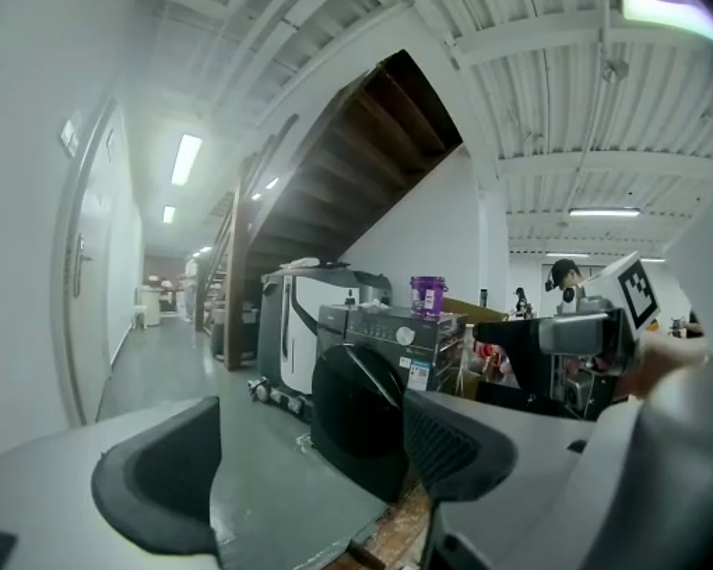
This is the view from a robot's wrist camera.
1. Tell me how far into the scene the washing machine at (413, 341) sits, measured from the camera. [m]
0.71 m
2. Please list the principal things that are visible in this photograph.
A dark washing machine, a purple bucket, a large white and grey machine, a staircase, a door, ceiling lights and a person in a black cap are visible.
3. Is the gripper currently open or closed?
The gripper is open.
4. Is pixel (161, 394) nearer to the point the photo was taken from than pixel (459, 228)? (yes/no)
yes
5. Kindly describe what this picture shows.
The picture shows a wide-angle view of a white-walled indoor workspace, with gripper jaws in the foreground and a dark front-loading appliance near the underside of a wooden staircase.
